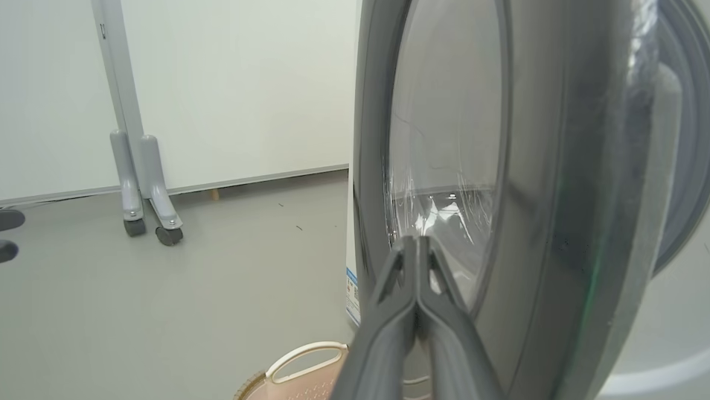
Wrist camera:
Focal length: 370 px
**Question:** how far between the point at x=68, y=36 and the wheeled stand at x=154, y=169
Use a full sentence.
**Answer:** A string stretched from the point at x=68, y=36 to the wheeled stand at x=154, y=169 would measure 0.363 m.

**Question:** How far do you reckon the point at x=279, y=330 is from the point at x=304, y=365? Use a full sentence.
**Answer:** From the point at x=279, y=330 to the point at x=304, y=365 it is 0.252 m.

**Question:** How distant is the point at x=328, y=251 from the point at x=16, y=354? Use a full sentence.
**Answer:** The distance of the point at x=16, y=354 from the point at x=328, y=251 is about 0.638 m.

**Question:** Pick the farther one: the point at x=16, y=354 or the point at x=68, y=36. Use a full sentence.
**Answer:** Of the two, the point at x=16, y=354 and the point at x=68, y=36, the farther is the point at x=68, y=36.

**Question:** Which is further off, the wheeled stand at x=154, y=169 or the point at x=232, y=346? Use a full sentence.
**Answer:** Between the wheeled stand at x=154, y=169 and the point at x=232, y=346, the greater distance from the camera belongs to the wheeled stand at x=154, y=169.

**Question:** Which is the far one, the point at x=279, y=330 or the point at x=304, y=365? Use a full sentence.
**Answer:** Between the point at x=279, y=330 and the point at x=304, y=365, the object deeper in the scene is the point at x=279, y=330.

